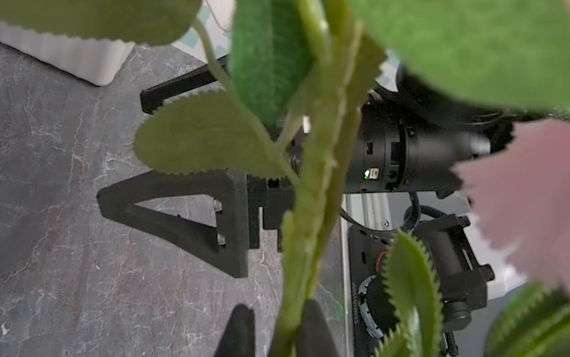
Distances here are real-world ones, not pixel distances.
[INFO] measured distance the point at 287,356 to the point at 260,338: 328mm
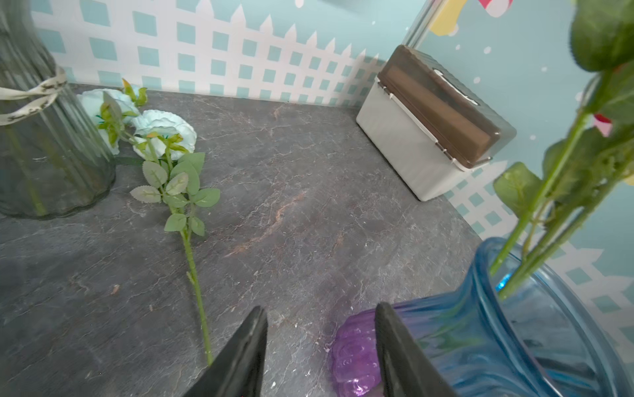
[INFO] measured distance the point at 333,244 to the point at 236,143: 253mm
